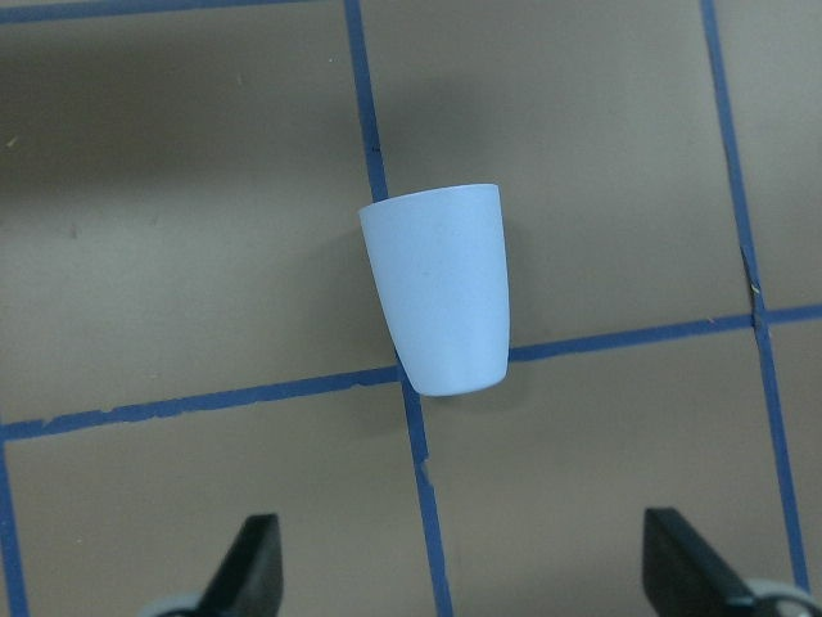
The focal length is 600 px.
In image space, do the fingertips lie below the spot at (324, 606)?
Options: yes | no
no
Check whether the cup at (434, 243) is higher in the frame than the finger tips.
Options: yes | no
yes
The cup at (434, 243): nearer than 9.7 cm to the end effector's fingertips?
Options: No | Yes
No
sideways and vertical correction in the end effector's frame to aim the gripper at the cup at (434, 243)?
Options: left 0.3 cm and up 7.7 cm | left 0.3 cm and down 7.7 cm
left 0.3 cm and up 7.7 cm
